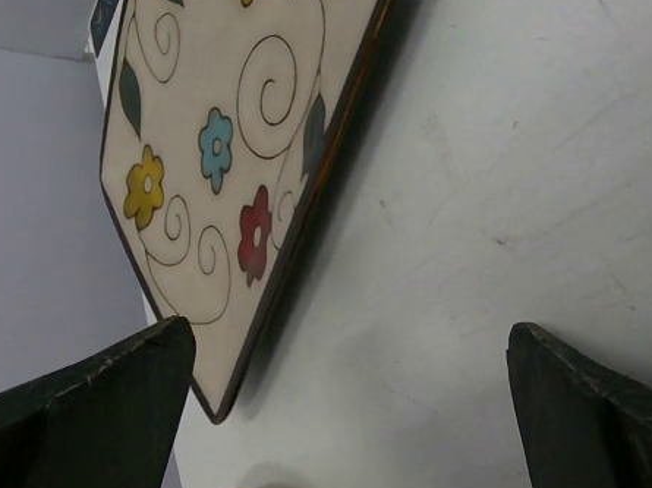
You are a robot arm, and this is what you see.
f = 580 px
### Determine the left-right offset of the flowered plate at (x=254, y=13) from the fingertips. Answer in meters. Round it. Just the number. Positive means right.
-0.04

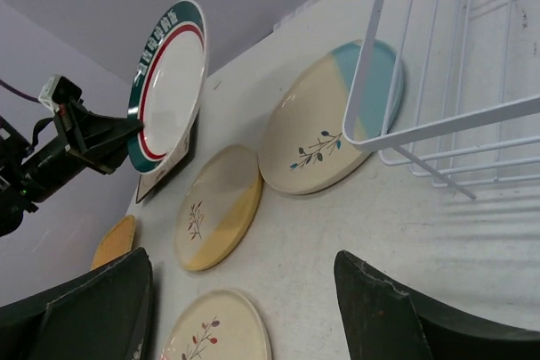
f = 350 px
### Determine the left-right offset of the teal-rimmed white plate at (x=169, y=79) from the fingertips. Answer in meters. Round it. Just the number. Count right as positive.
-0.10

